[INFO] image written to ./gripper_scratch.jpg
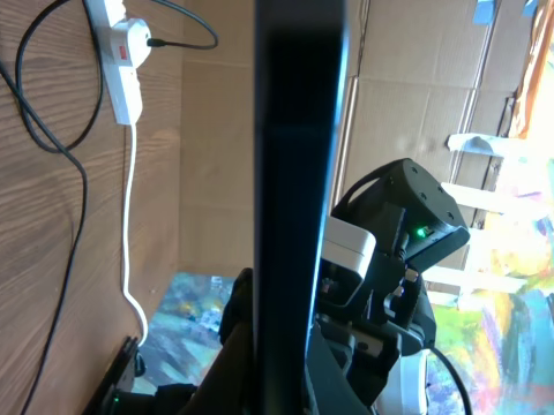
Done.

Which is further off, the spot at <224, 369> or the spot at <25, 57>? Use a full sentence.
When the spot at <224, 369> and the spot at <25, 57> are compared by camera distance, the farther is the spot at <25, 57>.
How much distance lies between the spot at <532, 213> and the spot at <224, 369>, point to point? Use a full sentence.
The actual distance between the spot at <532, 213> and the spot at <224, 369> is close to 123.6 cm.
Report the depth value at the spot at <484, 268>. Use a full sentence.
The spot at <484, 268> appears at a camera distance of 112.8 cm.
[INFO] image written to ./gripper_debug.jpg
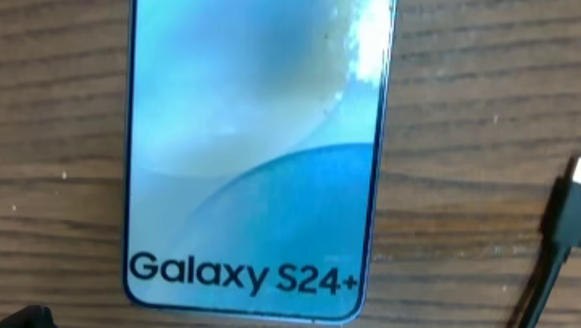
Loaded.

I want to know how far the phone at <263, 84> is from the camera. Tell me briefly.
The depth of the phone at <263, 84> is 15.0 cm.
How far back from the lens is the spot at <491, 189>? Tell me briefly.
The spot at <491, 189> sits 16.3 cm from the camera.
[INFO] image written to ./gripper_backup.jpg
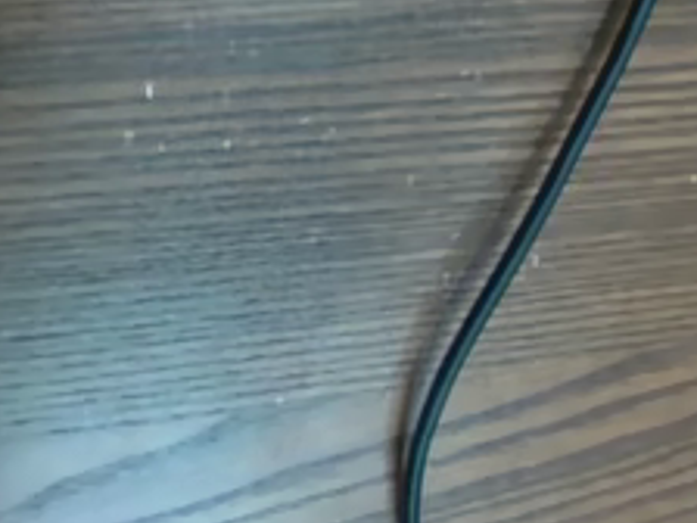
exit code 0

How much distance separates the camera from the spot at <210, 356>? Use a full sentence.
From the look of it, the spot at <210, 356> is 22.9 cm from the camera.
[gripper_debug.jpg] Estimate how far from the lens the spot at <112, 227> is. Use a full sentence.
From the look of it, the spot at <112, 227> is 16.8 cm from the camera.
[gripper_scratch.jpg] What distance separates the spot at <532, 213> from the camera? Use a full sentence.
The distance between the lens and the spot at <532, 213> is 107.1 cm.
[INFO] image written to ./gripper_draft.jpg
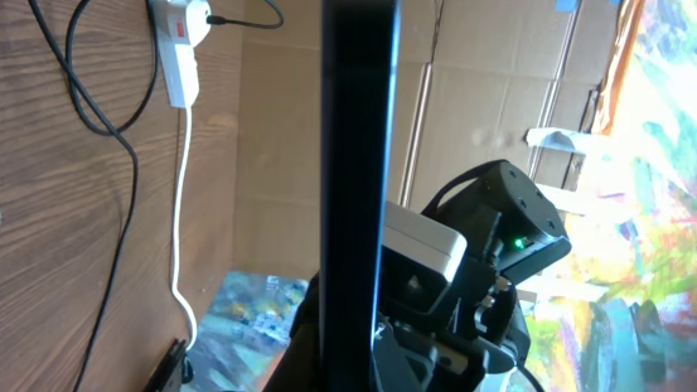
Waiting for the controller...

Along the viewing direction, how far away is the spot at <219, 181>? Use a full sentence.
The spot at <219, 181> lies at roughly 87.3 cm from the camera.
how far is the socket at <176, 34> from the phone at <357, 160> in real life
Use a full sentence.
The distance from the phone at <357, 160> to the socket at <176, 34> is 50.8 cm.
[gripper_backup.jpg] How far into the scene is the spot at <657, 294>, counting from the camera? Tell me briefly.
The depth of the spot at <657, 294> is 25.1 cm.
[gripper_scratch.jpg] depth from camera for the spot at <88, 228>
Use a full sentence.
The z-distance from the camera to the spot at <88, 228> is 49.9 cm.
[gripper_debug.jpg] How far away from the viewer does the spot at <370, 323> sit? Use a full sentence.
The spot at <370, 323> has a depth from the camera of 17.2 cm.
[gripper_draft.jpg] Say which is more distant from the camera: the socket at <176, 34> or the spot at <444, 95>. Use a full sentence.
Of the socket at <176, 34> and the spot at <444, 95>, the camera is farther from the spot at <444, 95>.
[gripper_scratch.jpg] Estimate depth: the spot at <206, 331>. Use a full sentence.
From the look of it, the spot at <206, 331> is 119.7 cm from the camera.
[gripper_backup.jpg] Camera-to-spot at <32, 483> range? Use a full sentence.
The z-distance from the camera to the spot at <32, 483> is 23.1 cm.
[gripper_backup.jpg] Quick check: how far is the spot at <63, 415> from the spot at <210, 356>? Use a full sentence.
The direct distance between the spot at <63, 415> and the spot at <210, 356> works out to 3.5 cm.
